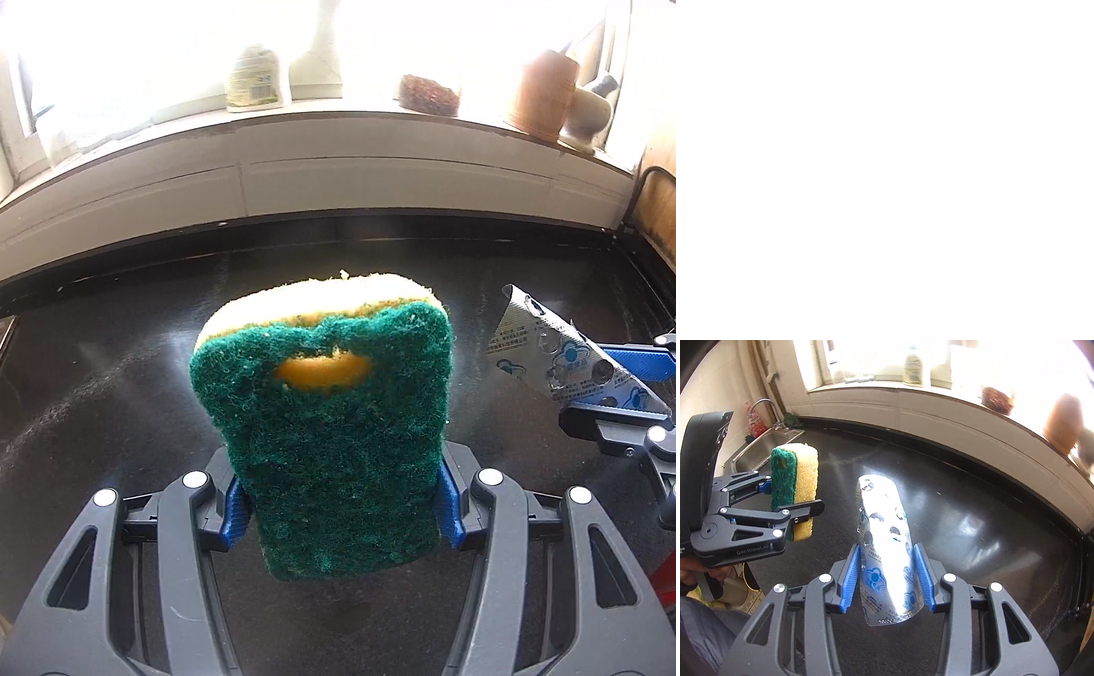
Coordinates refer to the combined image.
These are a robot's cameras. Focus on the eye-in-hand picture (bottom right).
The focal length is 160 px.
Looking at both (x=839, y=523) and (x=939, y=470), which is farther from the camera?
(x=939, y=470)

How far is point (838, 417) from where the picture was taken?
20.26 inches

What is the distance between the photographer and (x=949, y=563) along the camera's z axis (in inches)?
9.93

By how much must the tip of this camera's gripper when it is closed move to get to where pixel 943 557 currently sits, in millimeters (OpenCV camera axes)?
(96, 48, 130)

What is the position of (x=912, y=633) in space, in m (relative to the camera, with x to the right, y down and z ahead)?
(0.038, 0.194, 0.192)

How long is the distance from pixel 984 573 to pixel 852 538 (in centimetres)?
25.6

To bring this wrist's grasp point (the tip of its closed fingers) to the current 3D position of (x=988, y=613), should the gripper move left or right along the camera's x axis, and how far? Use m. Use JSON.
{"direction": "right", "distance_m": 0.048}

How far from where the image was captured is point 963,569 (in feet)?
0.797

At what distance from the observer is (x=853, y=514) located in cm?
32.2

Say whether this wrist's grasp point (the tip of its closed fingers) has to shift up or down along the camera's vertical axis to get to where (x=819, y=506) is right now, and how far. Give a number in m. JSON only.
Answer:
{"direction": "up", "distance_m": 0.040}

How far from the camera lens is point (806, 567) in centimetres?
26.1

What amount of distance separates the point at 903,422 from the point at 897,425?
2.5 cm

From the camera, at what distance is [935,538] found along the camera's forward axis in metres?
0.281

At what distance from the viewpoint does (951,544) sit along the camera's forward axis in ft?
0.891

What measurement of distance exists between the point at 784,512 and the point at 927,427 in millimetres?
383

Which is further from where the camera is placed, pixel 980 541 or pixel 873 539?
pixel 980 541

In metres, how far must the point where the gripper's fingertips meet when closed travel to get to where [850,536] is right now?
0.181

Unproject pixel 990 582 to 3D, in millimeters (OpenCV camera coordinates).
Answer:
(185, 131, 223)

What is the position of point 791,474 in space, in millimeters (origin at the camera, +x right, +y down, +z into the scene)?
(-94, -34, 130)

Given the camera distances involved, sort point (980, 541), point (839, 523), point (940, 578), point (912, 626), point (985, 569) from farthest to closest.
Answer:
point (839, 523)
point (980, 541)
point (985, 569)
point (912, 626)
point (940, 578)

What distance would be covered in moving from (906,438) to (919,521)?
9.87 inches

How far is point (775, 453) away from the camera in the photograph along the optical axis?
0.131 meters

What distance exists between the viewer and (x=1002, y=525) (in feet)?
0.922

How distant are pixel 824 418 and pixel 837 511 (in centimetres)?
48.1

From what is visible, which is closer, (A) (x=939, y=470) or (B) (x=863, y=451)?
(A) (x=939, y=470)

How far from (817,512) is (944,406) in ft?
1.133

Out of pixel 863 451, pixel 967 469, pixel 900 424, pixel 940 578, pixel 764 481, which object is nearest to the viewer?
pixel 940 578
